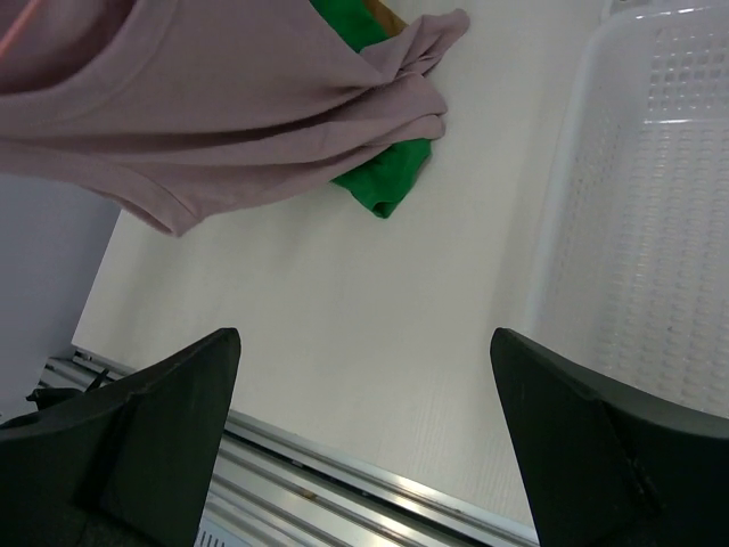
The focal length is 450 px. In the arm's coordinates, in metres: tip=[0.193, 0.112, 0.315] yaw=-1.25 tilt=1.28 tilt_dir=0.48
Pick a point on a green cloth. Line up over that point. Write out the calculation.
Green cloth: pixel (381, 182)
Where the gripper would land: (530, 404)
Offset right in the picture ~ -0.131 m
Offset up in the picture ~ 0.257 m
Picture right, in the arm's axes = (cos(yaw), sin(yaw)) = (cos(-1.25), sin(-1.25)) = (0.315, -0.949)
Picture up, in the arm's axes = (-sin(yaw), cos(yaw)) = (0.949, 0.315)
Move = offset right * picture right + offset up * picture up = -0.131 * (0.315, -0.949) + 0.257 * (0.949, 0.315) = (0.203, 0.205) m
New position = tip + move = (0.193, 0.112) + (0.203, 0.205) = (0.396, 0.317) m
Distance to move = sqrt(0.203**2 + 0.205**2) = 0.289 m
Lined up already (within 0.02 m)? 0.289 >= 0.02, so no
